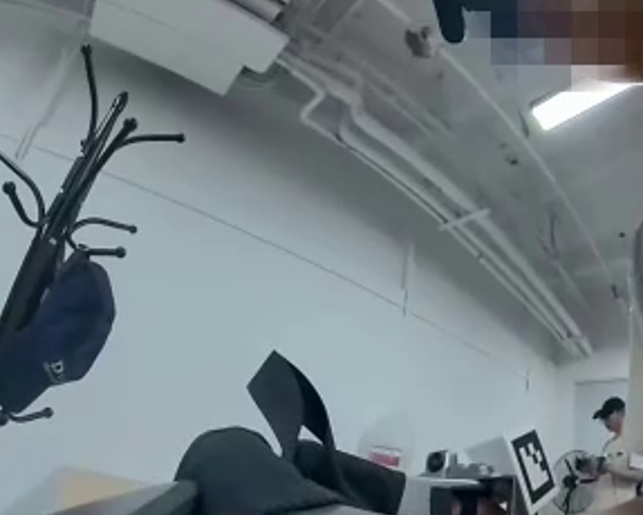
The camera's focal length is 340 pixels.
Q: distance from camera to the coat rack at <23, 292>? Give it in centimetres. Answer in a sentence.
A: The distance between the lens and the coat rack at <23, 292> is 40.0 centimetres.
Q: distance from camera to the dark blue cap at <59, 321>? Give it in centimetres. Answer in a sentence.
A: The distance between the lens and the dark blue cap at <59, 321> is 39.5 centimetres.
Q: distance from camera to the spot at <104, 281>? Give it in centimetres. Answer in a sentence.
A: The distance between the lens and the spot at <104, 281> is 46.6 centimetres.
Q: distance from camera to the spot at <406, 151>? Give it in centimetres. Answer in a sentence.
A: The distance between the lens and the spot at <406, 151> is 214.0 centimetres.
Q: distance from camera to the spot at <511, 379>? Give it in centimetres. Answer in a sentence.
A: The distance between the lens and the spot at <511, 379> is 346.2 centimetres.
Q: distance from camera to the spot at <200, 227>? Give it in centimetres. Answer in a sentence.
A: The distance between the lens and the spot at <200, 227> is 171.3 centimetres.
